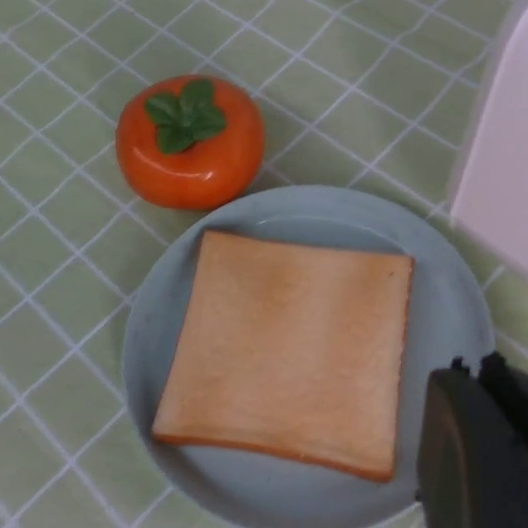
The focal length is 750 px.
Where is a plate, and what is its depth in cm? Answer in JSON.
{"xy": [267, 491], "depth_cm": 36.7}
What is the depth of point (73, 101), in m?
0.54
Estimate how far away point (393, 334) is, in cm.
36.5
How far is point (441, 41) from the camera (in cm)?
49.3
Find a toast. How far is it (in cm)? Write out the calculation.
Location: (282, 381)
Opposite edges: (181, 330), (400, 370)
Span in pixels = √((400 − 181)² + (370 − 330)²) = 223 px
Real span ≈ 11.3 cm
Depth = focal length × real span ÷ span in pixels = 750 × 11.3 ÷ 223 = 38.0 cm
